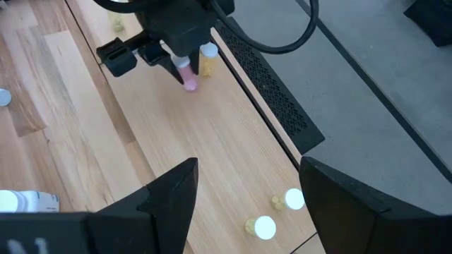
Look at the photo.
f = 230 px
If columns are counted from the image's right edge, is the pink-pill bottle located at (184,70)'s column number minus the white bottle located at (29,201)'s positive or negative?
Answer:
Negative.
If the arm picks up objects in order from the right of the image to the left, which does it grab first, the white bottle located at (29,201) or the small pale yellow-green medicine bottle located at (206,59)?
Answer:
The small pale yellow-green medicine bottle.
